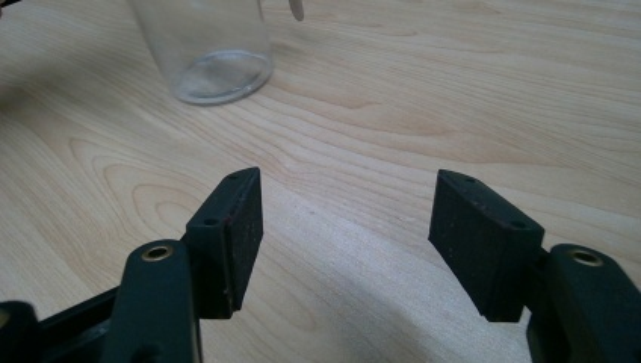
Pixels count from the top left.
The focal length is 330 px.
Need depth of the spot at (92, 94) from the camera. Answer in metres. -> Around 0.246 metres.
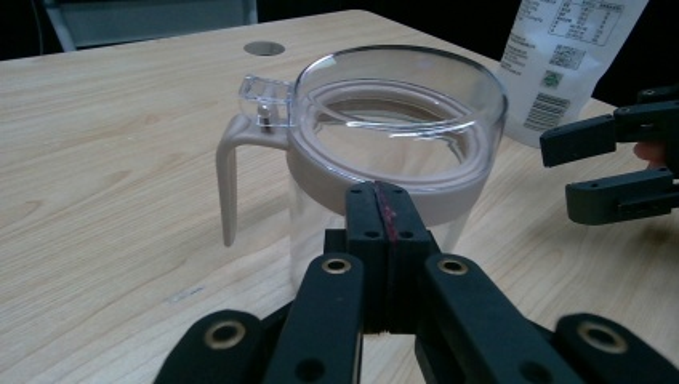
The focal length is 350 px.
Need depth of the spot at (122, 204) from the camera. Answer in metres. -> Around 0.215 metres.
